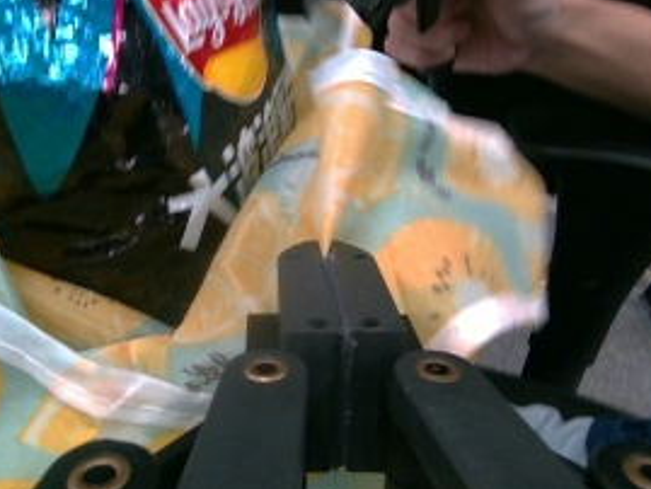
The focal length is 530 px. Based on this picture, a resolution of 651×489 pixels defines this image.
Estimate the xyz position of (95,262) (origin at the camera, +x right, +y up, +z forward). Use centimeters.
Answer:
(-6.6, -0.5, 14.4)

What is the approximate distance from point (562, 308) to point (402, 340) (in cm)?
48.4

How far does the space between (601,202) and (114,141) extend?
41.3 centimetres

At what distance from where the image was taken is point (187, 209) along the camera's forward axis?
0.487ft

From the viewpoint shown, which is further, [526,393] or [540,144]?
[526,393]

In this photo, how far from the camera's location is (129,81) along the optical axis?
124 mm

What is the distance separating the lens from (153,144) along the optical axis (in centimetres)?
13.4

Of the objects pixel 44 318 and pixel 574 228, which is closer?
pixel 44 318

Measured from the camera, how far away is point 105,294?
5.99 inches

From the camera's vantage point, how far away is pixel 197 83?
140 mm

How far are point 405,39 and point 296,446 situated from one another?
1.080 ft

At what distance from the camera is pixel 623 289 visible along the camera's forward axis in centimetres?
49.3

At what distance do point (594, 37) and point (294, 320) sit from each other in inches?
14.56

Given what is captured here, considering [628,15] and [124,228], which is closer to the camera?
[124,228]

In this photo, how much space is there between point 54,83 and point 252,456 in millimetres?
99

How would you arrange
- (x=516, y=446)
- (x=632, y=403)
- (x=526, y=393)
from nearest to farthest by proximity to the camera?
(x=516, y=446) < (x=526, y=393) < (x=632, y=403)

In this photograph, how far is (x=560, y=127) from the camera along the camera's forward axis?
41.9 centimetres

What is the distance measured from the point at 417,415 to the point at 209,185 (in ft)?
0.343

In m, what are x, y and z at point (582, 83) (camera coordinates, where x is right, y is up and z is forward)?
(0.180, 0.114, 0.393)

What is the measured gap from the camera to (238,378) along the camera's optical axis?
6.8cm

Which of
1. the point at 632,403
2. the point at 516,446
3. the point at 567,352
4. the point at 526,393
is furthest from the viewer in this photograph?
the point at 632,403

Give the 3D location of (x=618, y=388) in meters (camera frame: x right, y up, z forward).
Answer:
(0.655, -0.326, 1.248)

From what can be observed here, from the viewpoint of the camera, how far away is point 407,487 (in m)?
0.073
